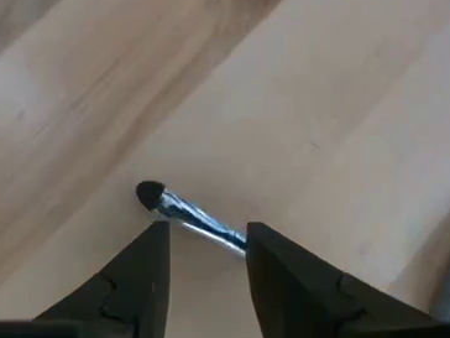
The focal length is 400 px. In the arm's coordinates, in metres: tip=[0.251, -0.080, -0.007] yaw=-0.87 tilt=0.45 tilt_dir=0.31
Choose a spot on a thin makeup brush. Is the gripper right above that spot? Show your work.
Thin makeup brush: pixel (191, 214)
Spot straight below the gripper: (203, 239)
Error right in the picture ~ -0.004 m
Error up in the picture ~ 0.007 m
Picture right, in the arm's axes = (cos(yaw), sin(yaw)) = (cos(-0.87), sin(-0.87)) = (0.645, -0.764)
Picture up, in the arm's axes = (-sin(yaw), cos(yaw)) = (0.764, 0.645)
Move = error right * picture right + error up * picture up = -0.004 * (0.645, -0.764) + 0.007 * (0.764, 0.645) = (0.003, 0.008) m
Goal = tip + move = (0.251, -0.080) + (0.003, 0.008) = (0.254, -0.072) m
Length of the move = sqrt(0.003**2 + 0.008**2) = 0.009 m
Lined up (within 0.02 m)? 0.009 < 0.02, so yes
